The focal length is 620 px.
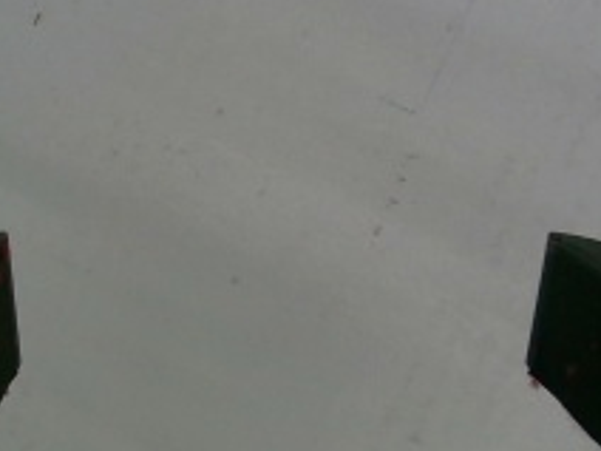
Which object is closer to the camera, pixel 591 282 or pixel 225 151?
pixel 591 282

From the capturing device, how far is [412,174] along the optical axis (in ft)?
0.74

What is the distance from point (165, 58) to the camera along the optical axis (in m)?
0.22

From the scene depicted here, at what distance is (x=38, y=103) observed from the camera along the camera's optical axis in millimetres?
220

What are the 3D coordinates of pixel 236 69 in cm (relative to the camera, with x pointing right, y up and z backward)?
(-2.3, 5.6, -22.0)

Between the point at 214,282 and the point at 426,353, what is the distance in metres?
0.08

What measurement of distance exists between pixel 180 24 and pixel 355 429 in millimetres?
163

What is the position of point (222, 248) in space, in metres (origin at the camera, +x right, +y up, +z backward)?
(-0.029, -0.008, -0.227)

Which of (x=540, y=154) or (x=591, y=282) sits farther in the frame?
(x=540, y=154)

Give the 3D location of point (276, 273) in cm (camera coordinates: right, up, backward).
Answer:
(-0.9, -1.8, -22.8)

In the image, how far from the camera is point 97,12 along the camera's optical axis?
0.713 ft

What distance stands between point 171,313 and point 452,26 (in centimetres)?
14.3

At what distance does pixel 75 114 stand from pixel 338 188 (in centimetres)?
10.1

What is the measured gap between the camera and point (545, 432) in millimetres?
236

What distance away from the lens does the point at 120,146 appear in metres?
0.22

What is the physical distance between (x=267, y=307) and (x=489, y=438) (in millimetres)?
94

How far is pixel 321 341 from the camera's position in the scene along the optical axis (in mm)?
231

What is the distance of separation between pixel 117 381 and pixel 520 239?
15.7 cm

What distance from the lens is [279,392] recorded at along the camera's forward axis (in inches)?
9.17

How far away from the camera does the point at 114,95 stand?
0.22m
